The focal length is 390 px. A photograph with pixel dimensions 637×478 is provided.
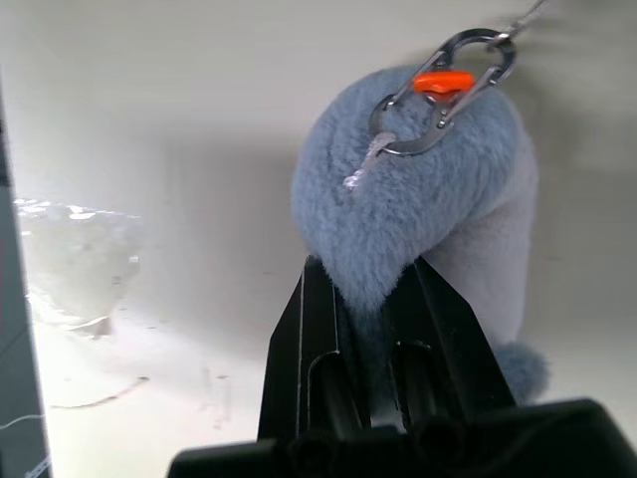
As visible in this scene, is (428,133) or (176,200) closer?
(428,133)

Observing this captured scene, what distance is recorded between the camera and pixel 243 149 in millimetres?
121

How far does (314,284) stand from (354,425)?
2.5 cm

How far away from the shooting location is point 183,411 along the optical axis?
0.160m

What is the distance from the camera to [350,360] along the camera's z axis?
6.6 cm

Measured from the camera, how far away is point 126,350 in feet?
0.518

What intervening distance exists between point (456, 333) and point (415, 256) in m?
0.016

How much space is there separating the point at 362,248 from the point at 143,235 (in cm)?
10.0

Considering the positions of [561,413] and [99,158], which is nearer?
[561,413]

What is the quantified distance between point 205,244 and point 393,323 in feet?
0.287

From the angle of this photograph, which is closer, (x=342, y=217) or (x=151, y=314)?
(x=342, y=217)

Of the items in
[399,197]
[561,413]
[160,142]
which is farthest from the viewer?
[160,142]

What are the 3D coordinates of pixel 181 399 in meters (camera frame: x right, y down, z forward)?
(-0.053, 0.065, 0.158)

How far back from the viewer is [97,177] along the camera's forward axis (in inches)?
5.45

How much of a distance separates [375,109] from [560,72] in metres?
0.050

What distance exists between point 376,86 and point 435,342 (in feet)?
0.160

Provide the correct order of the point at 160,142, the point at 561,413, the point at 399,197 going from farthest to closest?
the point at 160,142 > the point at 399,197 > the point at 561,413

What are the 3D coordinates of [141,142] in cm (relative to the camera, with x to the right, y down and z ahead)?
(-5.7, -3.2, 13.1)

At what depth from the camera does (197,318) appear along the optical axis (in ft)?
0.476

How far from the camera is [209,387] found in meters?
0.153

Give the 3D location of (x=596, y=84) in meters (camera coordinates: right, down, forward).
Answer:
(0.066, -0.036, 0.090)

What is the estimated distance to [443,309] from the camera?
0.065 metres

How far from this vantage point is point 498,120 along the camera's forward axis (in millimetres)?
70
